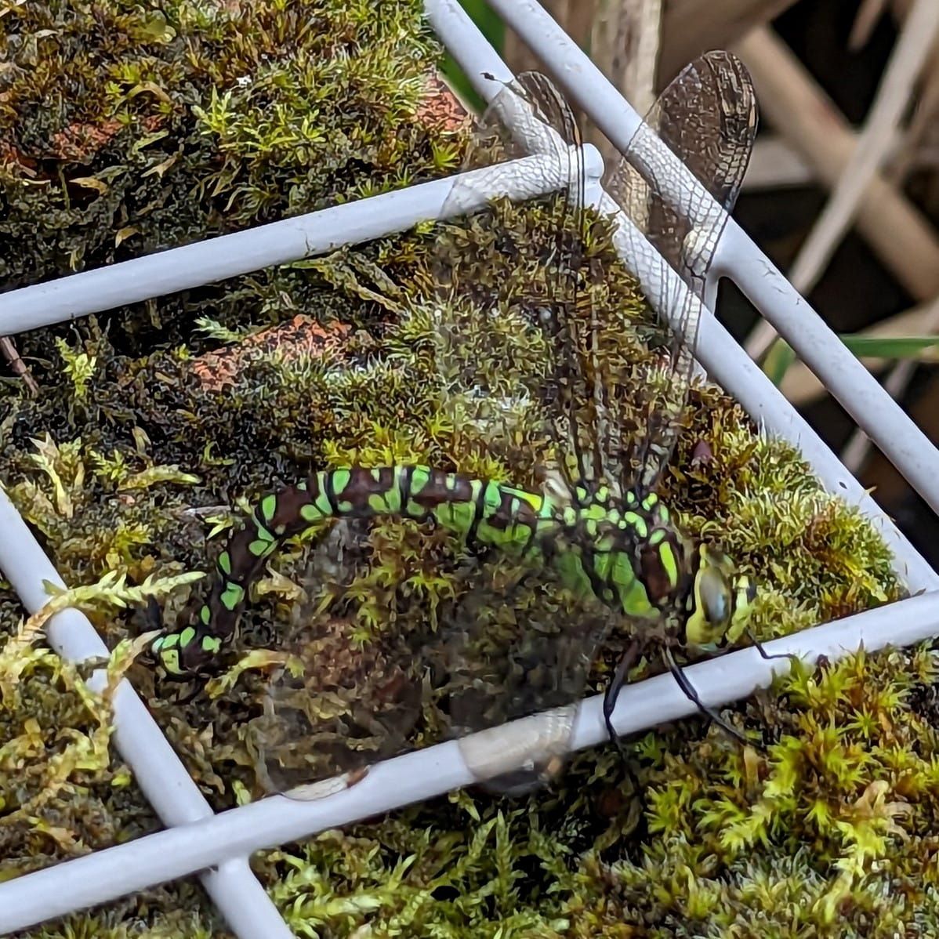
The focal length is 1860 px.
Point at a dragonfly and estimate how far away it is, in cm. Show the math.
Location: (569, 458)
Opposite edges: (355, 767), (716, 52)
Span in the image = √((716 − 355)² + (767 − 52)²) = 801 px
Real span ≈ 8.0 cm
Depth = focal length × real span / span in the image = 1860 × 8.0 / 801 = 18.6 cm
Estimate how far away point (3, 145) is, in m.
0.20
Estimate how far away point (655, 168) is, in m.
0.20
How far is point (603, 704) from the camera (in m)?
0.17
